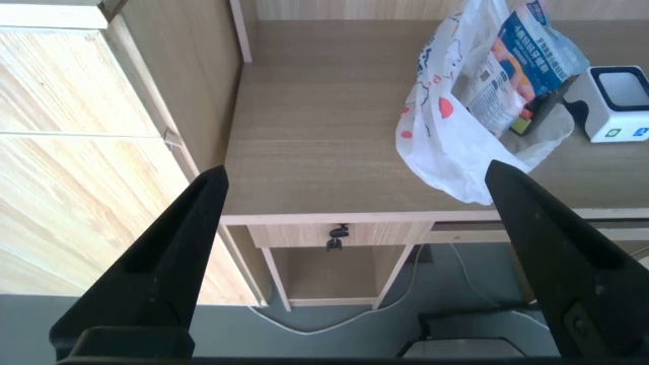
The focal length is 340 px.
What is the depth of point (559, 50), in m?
0.401
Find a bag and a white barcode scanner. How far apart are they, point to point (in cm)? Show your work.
Bag: at (447, 146), depth ≈ 43.7 cm
White barcode scanner: at (606, 95), depth ≈ 49.7 cm
Difference in the image plane ≈ 27.4 cm
Depth difference = 49.7 - 43.7 = 6.0 cm
Total distance = sqrt(difference in the image plane^2 + depth difference^2) = sqrt(27.4^2 + 6.0^2) = 28.0 cm
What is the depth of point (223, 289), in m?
0.830
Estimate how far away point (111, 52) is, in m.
0.279
